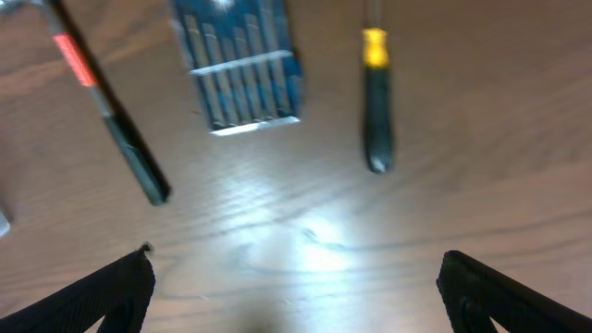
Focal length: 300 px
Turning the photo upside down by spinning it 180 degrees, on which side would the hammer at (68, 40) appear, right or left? right
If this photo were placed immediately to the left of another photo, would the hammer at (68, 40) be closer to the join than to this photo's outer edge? no
